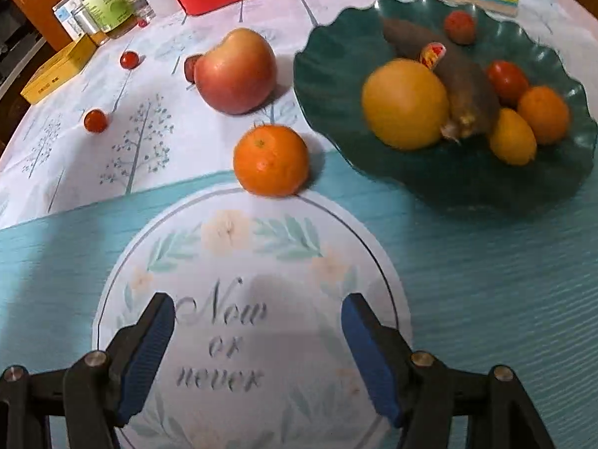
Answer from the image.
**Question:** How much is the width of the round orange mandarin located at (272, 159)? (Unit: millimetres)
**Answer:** Around 45 millimetres

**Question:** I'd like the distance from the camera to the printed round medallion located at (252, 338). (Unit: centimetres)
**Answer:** Around 15.5 centimetres

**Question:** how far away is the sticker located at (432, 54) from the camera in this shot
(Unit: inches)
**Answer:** Around 6.1 inches

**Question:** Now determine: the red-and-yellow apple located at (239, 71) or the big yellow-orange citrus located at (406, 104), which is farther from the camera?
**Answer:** The red-and-yellow apple

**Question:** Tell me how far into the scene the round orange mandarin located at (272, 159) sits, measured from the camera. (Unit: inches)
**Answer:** Around 6.4 inches

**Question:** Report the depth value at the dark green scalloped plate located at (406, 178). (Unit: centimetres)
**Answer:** Around 14.3 centimetres

